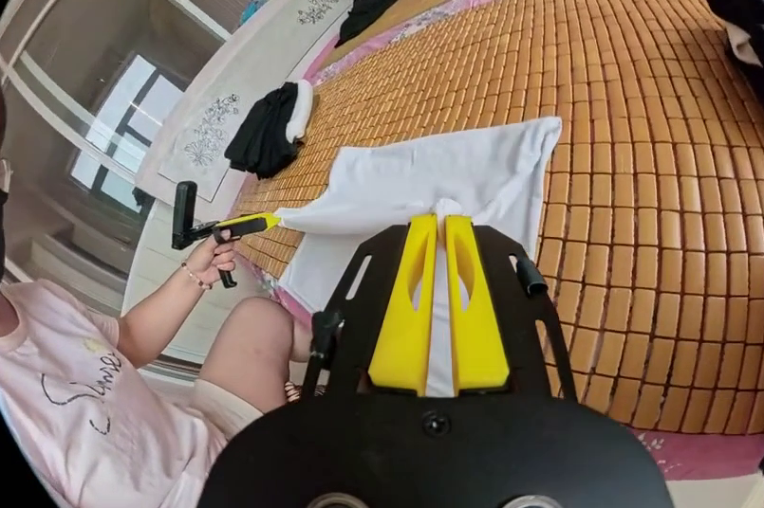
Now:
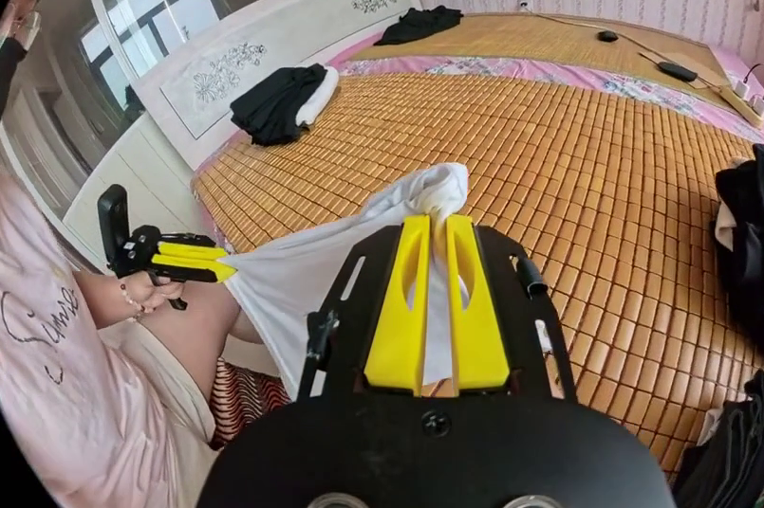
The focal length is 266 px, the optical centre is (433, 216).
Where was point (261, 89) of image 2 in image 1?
[245, 128]
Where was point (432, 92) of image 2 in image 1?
[401, 56]
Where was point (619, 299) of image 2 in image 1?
[667, 157]
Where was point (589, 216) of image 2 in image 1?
[599, 89]
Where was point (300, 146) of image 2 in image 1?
[300, 160]
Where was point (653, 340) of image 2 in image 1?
[724, 190]
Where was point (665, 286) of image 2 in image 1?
[711, 127]
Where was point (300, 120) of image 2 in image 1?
[291, 137]
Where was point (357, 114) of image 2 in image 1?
[340, 108]
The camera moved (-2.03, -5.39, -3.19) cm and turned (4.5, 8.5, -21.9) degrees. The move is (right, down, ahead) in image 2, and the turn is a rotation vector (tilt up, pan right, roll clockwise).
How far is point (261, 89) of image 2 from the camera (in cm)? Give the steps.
In image 1: (245, 128)
Lens distortion: too large to triangulate
Depth: about 64.7 cm
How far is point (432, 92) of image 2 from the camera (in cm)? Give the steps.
In image 1: (401, 56)
Lens distortion: too large to triangulate
Depth: about 68.9 cm
